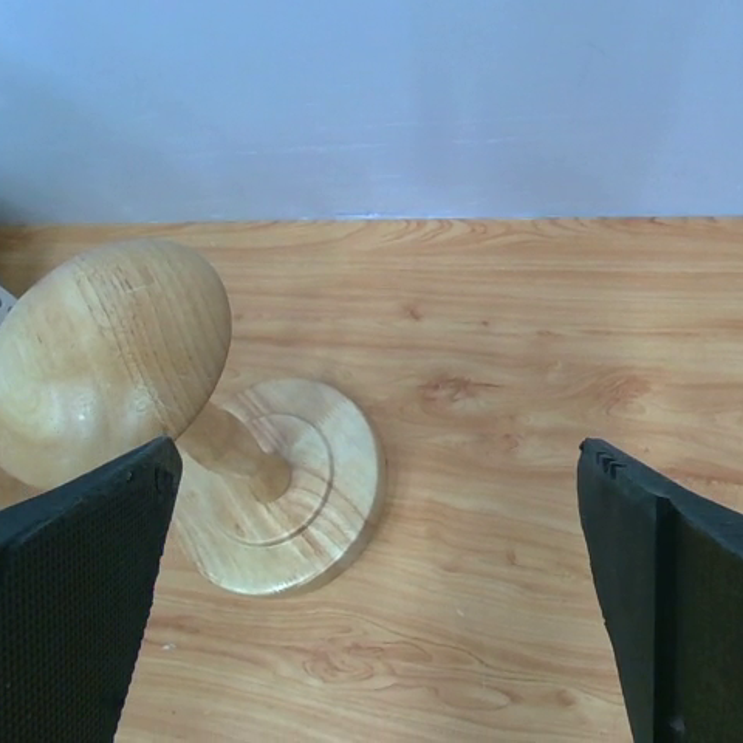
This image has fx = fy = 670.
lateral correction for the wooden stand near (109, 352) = Left
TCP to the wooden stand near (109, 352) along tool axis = 9.5 cm
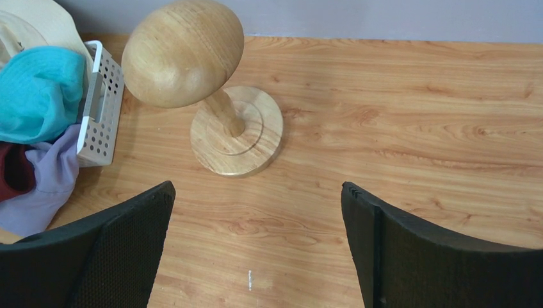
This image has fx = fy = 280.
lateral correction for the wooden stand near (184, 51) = Left
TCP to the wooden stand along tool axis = 13.8 cm
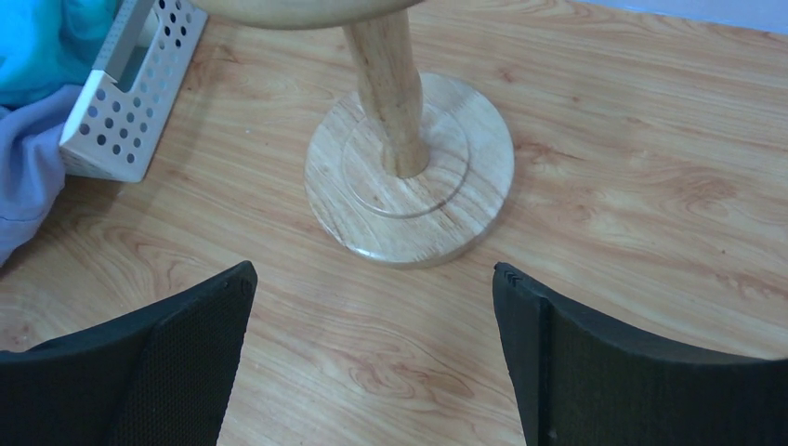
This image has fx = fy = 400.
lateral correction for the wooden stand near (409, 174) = Right
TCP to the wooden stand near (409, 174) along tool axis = 12.1 cm
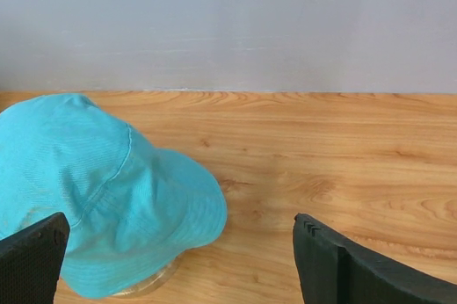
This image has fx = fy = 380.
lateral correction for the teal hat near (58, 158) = Left
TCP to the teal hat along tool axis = 10.6 cm
